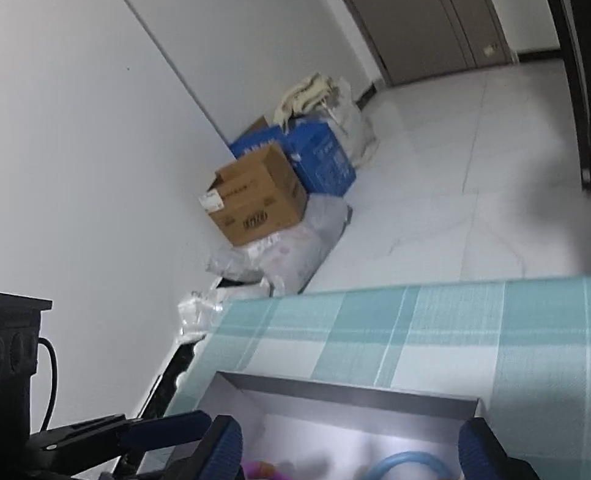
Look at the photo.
Check whether the spot at pixel (377,94) lies at a greater depth than the spot at pixel (178,177). (yes/no)
yes
What's nearer the camera in this picture, the spot at pixel (527,172) or the spot at pixel (465,400)? Tell me briefly.
The spot at pixel (465,400), I think.
The spot at pixel (208,238) is how far from the camera? Tell me briefly.
The camera is 1.27 m from the spot at pixel (208,238).
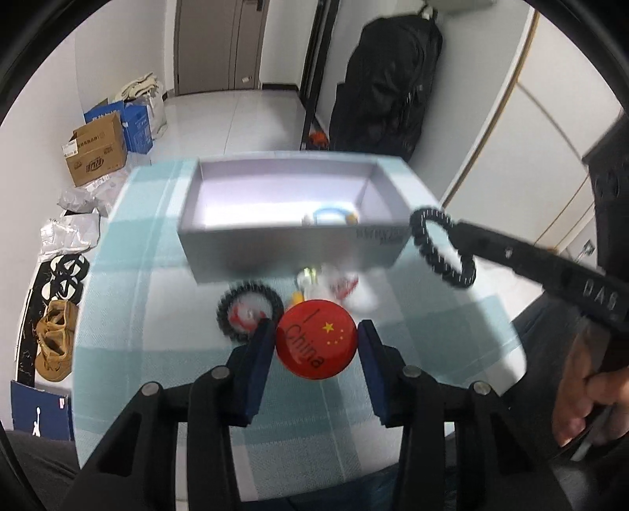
Check whether the checked counter near (130,354) lies at a greater depth than the spot at pixel (273,184). (yes/no)
no
What's nearer the camera in this picture, the spot at pixel (443,396) or the red round badge near (317,345)? Tell me briefly.
The spot at pixel (443,396), I think.
The spot at pixel (247,173) is how far from the camera? Tell me briefly.
The camera is 0.22 m from the spot at pixel (247,173).
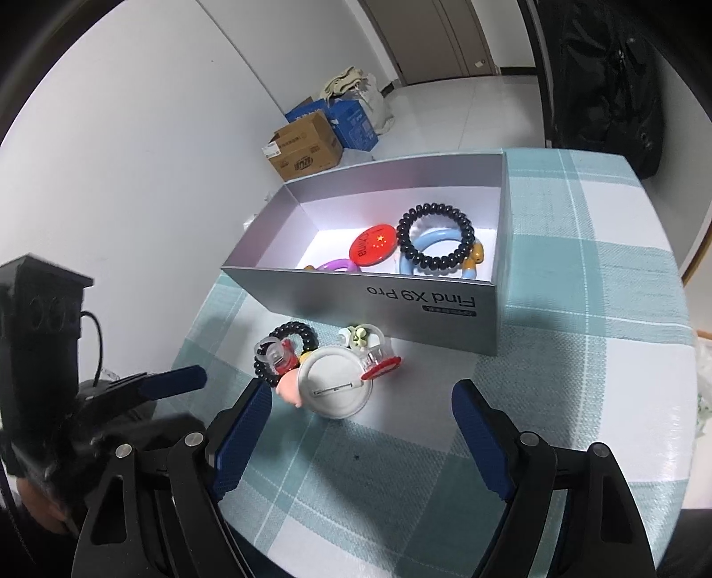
Check whether the red round badge near (372,247) lies at a greater depth than the bench near (578,248). (yes/no)
yes
What's nearer the camera in this picture, the spot at pixel (457,526) or the white round pin badge near (334,386)? Tell me briefly.
The spot at pixel (457,526), I think.
The open grey cardboard box near (400,306) is how far from the camera? Tell me briefly.
The camera is 0.13 m from the open grey cardboard box near (400,306).
